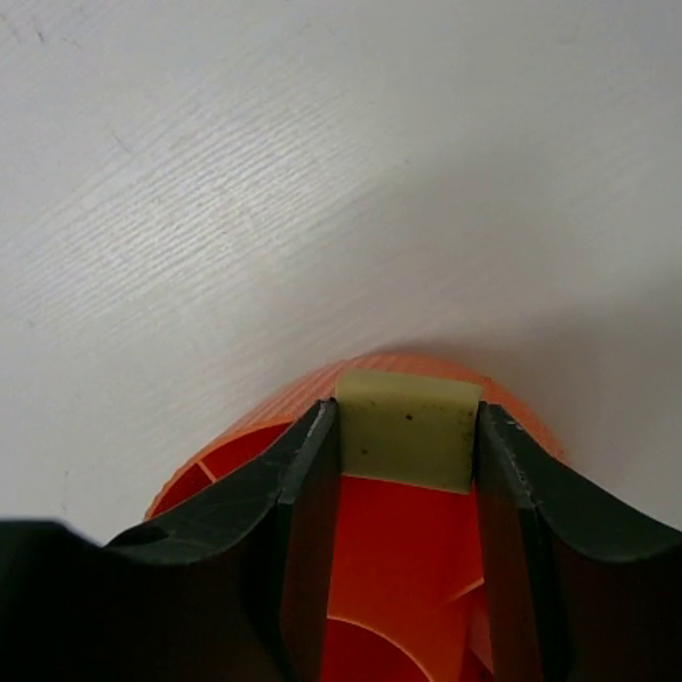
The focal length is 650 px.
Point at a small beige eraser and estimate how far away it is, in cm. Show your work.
Pixel: (406, 426)
Edge pixels: (397, 481), (410, 375)
Apparent span = √((410 − 397)² + (481 − 375)²) = 107 px
Actual span ≈ 2.3 cm
Distance = focal length × actual span ÷ apparent span = 650 × 2.3 ÷ 107 = 14.0 cm
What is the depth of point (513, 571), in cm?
9.0
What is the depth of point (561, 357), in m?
0.26
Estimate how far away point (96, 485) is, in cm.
30.4
